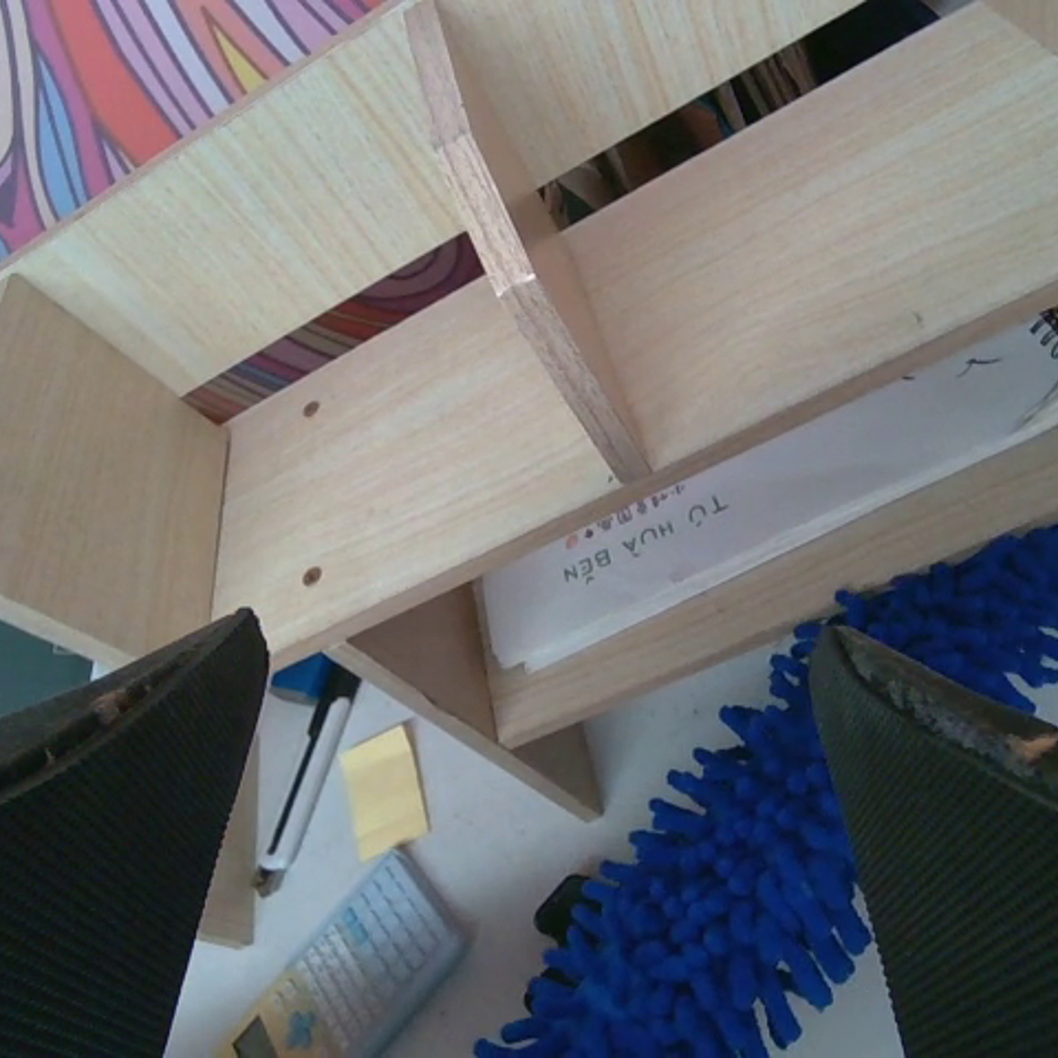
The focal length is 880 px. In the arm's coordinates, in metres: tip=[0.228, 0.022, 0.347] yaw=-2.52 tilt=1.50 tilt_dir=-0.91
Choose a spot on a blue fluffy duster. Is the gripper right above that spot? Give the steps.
Blue fluffy duster: at (728, 924)
Spot straight below the gripper: (797, 887)
Offset right in the image ~ -0.024 m
Offset up in the image ~ -0.009 m
Image right, in the arm's axes = (cos(yaw), sin(yaw)) = (cos(-2.52), sin(-2.52)) = (-0.813, -0.582)
Image up, in the arm's axes = (-sin(yaw), cos(yaw)) = (0.582, -0.813)
Move = offset right * image right + offset up * image up = -0.024 * (-0.813, -0.582) + (-0.009) * (0.582, -0.813) = (0.014, 0.021) m
Target = tip + move = (0.228, 0.022) + (0.014, 0.021) = (0.242, 0.043) m
Distance to move = sqrt(0.014**2 + 0.021**2) = 0.025 m
Lined up (within 0.02 m)? 0.025 >= 0.02, so no
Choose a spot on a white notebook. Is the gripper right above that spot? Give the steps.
White notebook: at (924, 428)
Spot straight below the gripper: (797, 887)
Offset right in the image ~ 0.079 m
Offset up in the image ~ 0.182 m
Image right, in the arm's axes = (cos(yaw), sin(yaw)) = (cos(-2.52), sin(-2.52)) = (-0.813, -0.582)
Image up, in the arm's axes = (-sin(yaw), cos(yaw)) = (0.582, -0.813)
Move = offset right * image right + offset up * image up = 0.079 * (-0.813, -0.582) + 0.182 * (0.582, -0.813) = (0.042, -0.194) m
Target = tip + move = (0.228, 0.022) + (0.042, -0.194) = (0.270, -0.172) m
Distance to move = sqrt(0.042**2 + (-0.194)**2) = 0.198 m
Lined up (within 0.02 m)? 0.198 >= 0.02, so no
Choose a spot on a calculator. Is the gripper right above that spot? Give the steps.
Calculator: at (389, 946)
Spot straight below the gripper: (797, 887)
Offset right in the image ~ -0.263 m
Offset up in the image ~ 0.024 m (as if seen from straight overhead; perspective puts the point's pixel below the landing spot)
Image right, in the arm's axes = (cos(yaw), sin(yaw)) = (cos(-2.52), sin(-2.52)) = (-0.813, -0.582)
Image up, in the arm's axes = (-sin(yaw), cos(yaw)) = (0.582, -0.813)
Move = offset right * image right + offset up * image up = -0.263 * (-0.813, -0.582) + 0.024 * (0.582, -0.813) = (0.228, 0.134) m
Target = tip + move = (0.228, 0.022) + (0.228, 0.134) = (0.456, 0.156) m
Distance to move = sqrt(0.228**2 + 0.134**2) = 0.264 m
Lined up (within 0.02 m)? 0.264 >= 0.02, so no
